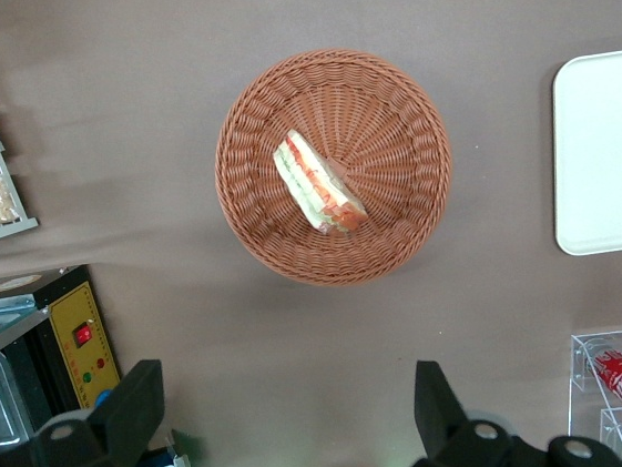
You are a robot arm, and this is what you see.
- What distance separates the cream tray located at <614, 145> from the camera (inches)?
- About 22.0 in.
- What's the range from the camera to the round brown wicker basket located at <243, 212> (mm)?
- It's 564 mm away.
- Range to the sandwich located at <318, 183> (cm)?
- Estimated at 48.4 cm.
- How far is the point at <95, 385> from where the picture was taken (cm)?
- Its depth is about 60.3 cm.
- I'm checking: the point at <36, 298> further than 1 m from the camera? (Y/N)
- N.
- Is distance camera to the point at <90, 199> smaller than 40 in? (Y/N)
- Y.
